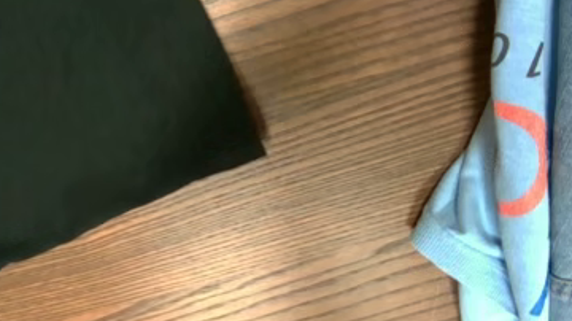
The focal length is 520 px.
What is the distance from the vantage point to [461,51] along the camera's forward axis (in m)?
0.260

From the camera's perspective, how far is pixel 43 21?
241 mm

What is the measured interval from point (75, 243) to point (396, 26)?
0.683ft

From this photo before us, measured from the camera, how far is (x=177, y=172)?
27.4 cm

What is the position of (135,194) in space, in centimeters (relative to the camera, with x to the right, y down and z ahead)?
(-8.3, 1.9, 27.7)

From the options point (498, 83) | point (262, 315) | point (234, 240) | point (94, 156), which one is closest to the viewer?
point (498, 83)

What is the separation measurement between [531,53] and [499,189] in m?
0.061

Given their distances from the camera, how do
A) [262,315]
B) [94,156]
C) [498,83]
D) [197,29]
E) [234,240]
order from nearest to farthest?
[498,83]
[197,29]
[94,156]
[234,240]
[262,315]

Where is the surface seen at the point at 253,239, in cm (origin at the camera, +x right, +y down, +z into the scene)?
(-1.9, 4.5, 29.2)

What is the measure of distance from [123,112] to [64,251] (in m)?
0.098

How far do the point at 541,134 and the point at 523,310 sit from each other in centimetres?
9.5

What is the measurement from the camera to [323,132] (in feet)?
0.889

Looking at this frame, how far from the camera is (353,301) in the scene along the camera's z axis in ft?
1.019

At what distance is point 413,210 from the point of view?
29.0 cm

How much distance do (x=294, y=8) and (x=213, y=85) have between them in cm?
5.2

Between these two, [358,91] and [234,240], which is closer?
[358,91]

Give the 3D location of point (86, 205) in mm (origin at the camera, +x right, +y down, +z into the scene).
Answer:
(-113, 25, 278)

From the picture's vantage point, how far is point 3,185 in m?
0.271

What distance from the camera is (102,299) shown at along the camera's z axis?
30.3 centimetres

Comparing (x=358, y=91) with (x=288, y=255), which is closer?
(x=358, y=91)

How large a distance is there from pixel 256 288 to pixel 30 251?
0.452 feet

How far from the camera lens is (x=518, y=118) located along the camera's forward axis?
228 millimetres

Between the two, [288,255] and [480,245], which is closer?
[480,245]
